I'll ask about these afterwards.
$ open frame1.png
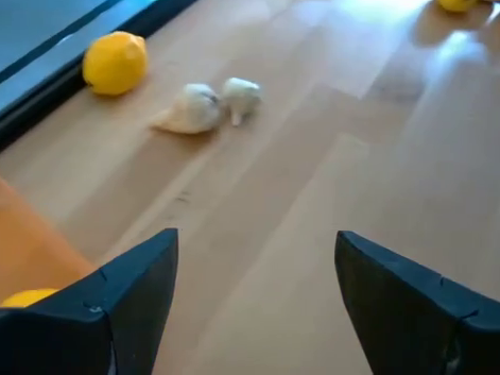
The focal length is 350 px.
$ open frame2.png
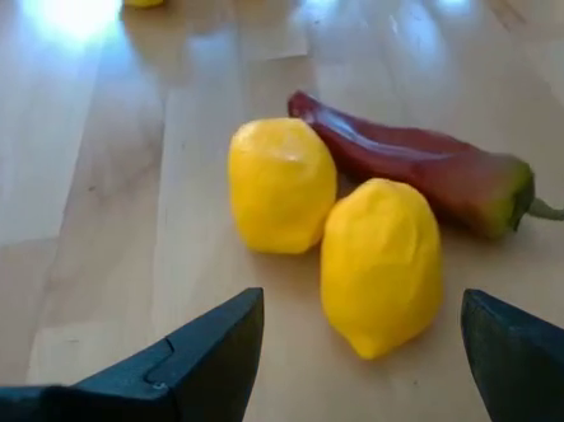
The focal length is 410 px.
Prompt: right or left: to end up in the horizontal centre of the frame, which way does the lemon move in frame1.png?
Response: right

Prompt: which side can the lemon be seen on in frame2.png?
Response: right

